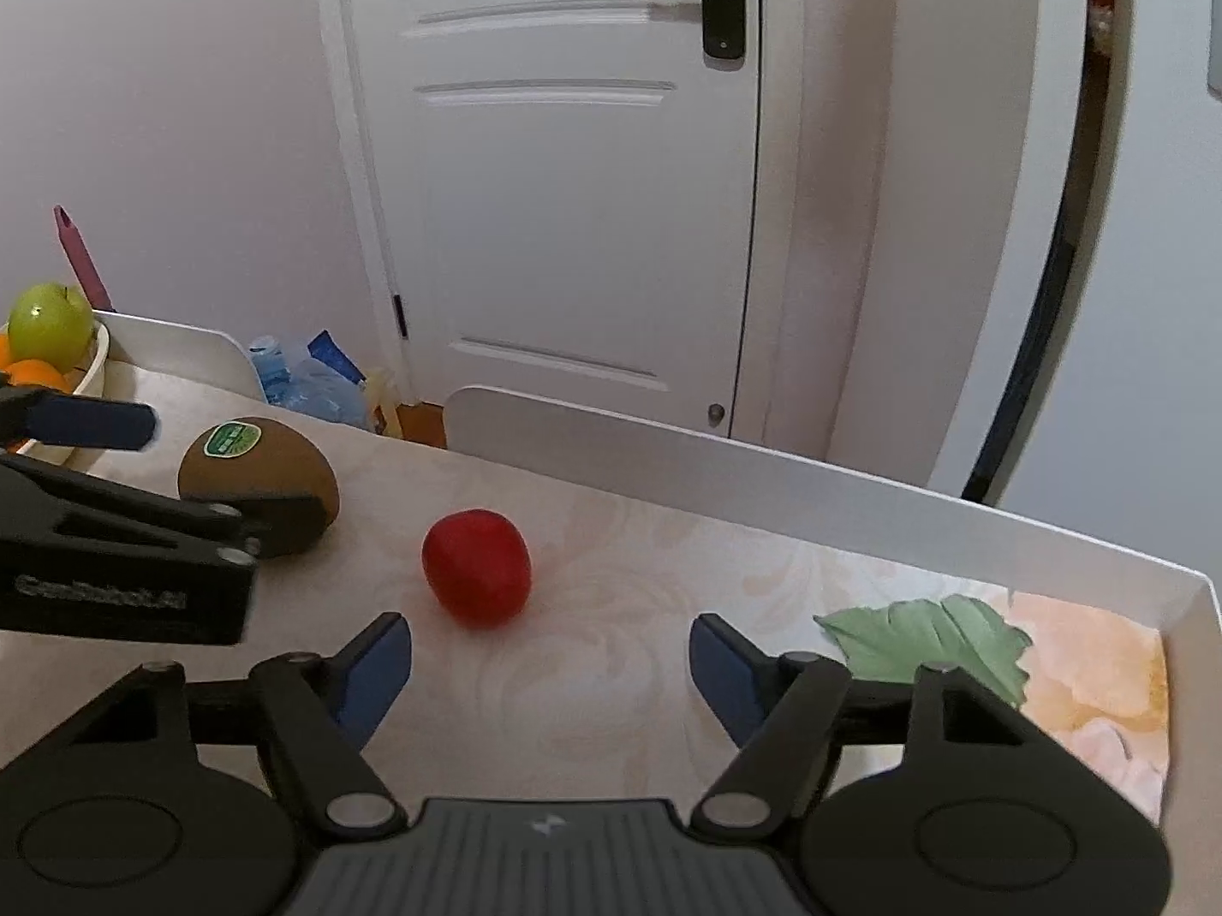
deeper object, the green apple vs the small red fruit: the green apple
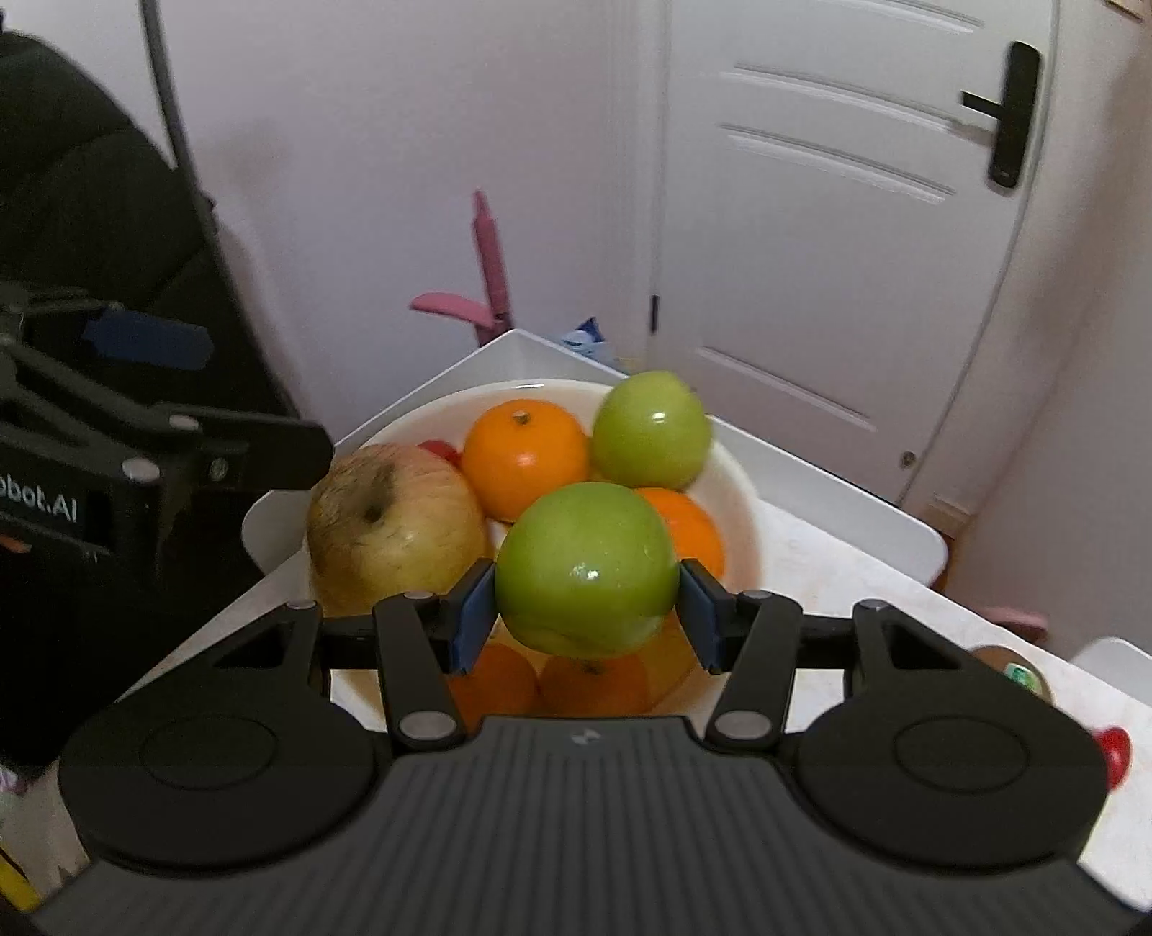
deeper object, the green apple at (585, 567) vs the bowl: the bowl
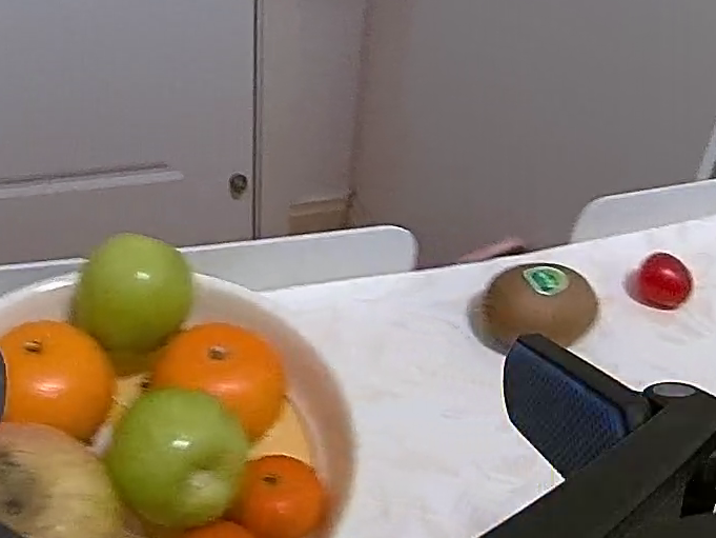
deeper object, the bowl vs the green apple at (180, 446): the bowl
